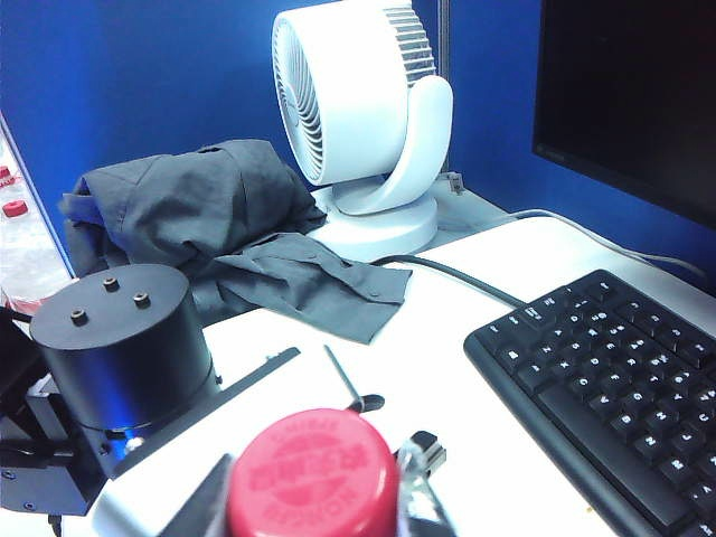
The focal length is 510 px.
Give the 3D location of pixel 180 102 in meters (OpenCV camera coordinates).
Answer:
(-0.224, -0.201, 0.623)

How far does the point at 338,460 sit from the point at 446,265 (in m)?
0.455

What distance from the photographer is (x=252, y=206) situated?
1.798ft

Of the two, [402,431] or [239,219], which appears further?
[239,219]

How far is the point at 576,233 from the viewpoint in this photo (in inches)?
22.73

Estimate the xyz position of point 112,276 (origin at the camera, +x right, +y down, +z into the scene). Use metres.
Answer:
(-0.108, 0.004, 0.219)

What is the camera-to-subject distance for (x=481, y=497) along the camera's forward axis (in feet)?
1.074

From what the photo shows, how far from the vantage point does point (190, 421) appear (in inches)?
5.59

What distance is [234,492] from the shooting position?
8.3cm

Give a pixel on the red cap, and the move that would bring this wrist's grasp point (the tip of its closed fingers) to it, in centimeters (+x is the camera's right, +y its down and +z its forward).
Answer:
(313,474), offset (0.1, -0.3, -1.1)

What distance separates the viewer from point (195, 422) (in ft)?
0.463

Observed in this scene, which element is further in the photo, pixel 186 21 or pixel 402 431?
pixel 186 21

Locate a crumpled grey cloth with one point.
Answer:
(212, 224)

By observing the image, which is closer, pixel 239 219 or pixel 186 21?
pixel 239 219

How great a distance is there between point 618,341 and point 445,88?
0.304m

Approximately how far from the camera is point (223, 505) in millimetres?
83

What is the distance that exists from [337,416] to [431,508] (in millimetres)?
23

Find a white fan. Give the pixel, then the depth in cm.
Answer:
[358, 111], 52.9 cm

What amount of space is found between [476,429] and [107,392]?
263 mm

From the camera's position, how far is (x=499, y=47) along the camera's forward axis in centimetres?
65.0
